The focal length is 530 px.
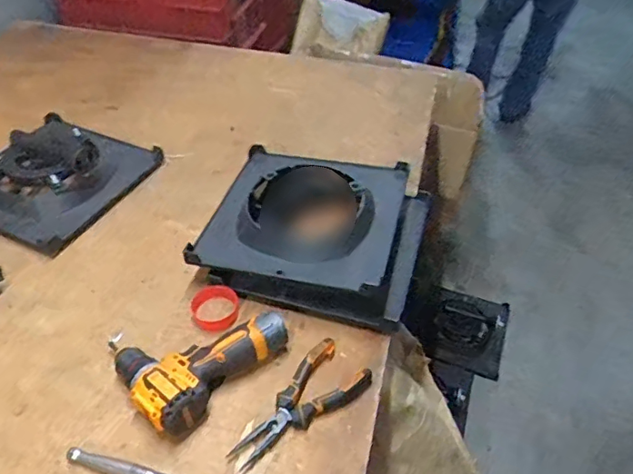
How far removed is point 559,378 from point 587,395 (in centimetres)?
9.5

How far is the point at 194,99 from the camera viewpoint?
1208mm

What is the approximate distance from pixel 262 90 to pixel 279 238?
536mm

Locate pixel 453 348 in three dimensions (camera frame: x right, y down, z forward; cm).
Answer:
(42.6, 34.7, 164.9)

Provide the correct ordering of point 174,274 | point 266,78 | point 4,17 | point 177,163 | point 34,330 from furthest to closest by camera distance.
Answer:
point 4,17 → point 266,78 → point 177,163 → point 174,274 → point 34,330

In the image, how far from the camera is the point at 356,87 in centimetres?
123.1

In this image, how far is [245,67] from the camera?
1.285m

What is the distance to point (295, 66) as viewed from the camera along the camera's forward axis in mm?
1257

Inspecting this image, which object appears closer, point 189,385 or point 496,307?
point 189,385

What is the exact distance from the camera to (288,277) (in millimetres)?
774

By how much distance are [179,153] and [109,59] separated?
19.62 inches

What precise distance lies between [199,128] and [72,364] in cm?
58.7

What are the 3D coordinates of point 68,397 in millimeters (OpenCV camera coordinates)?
(-328, 212, 701)

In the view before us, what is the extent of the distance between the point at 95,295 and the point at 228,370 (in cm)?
26.6

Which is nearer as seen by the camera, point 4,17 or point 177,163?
point 177,163

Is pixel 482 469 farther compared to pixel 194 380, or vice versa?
pixel 482 469

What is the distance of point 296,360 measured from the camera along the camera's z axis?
739mm

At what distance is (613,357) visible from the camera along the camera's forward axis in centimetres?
171.3

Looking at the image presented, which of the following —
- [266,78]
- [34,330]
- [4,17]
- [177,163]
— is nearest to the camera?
[34,330]

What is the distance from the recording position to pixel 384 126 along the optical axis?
1.214m

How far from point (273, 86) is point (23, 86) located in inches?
23.46

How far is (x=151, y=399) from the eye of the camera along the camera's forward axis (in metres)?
0.638

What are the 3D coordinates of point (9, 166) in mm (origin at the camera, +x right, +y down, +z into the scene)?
(-551, -127, 951)
